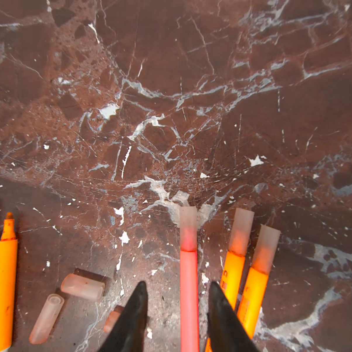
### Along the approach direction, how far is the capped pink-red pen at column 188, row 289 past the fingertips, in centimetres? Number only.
4.6

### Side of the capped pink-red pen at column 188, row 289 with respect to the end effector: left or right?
right

